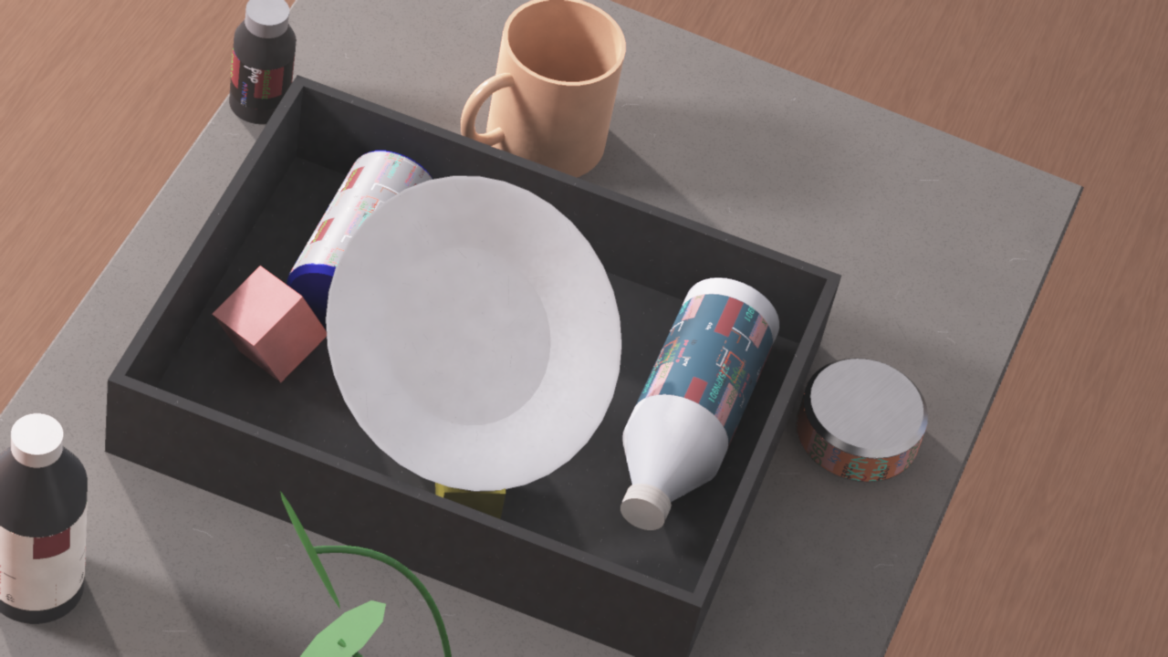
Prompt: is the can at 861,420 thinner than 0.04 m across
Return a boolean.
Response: false

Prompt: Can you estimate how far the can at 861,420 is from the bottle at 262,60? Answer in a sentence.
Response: As the crow flies, the bottle at 262,60 to the can at 861,420 is 0.5 m.

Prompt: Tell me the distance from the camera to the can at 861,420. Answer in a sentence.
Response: Seen from the camera, the can at 861,420 lies at a depth of 2.1 m.

